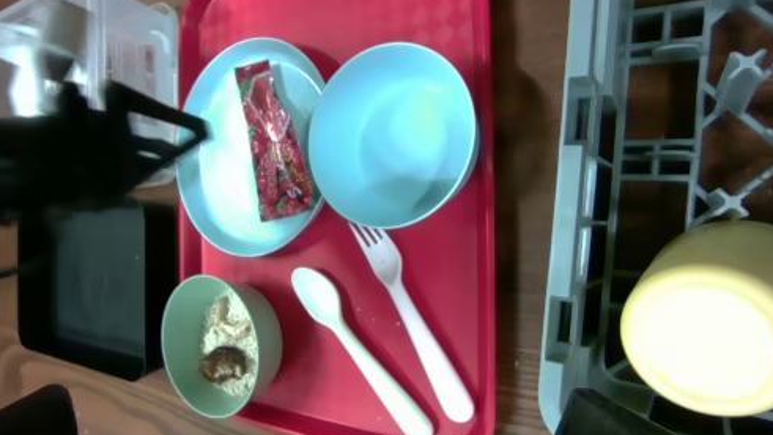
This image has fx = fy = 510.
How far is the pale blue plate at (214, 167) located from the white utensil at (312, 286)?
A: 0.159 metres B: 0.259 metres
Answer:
A: 0.159 metres
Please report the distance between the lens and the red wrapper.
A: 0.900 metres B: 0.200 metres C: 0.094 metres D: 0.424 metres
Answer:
D: 0.424 metres
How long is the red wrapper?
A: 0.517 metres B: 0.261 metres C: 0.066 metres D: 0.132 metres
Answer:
D: 0.132 metres
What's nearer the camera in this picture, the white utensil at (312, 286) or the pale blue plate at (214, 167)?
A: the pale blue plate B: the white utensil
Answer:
B: the white utensil
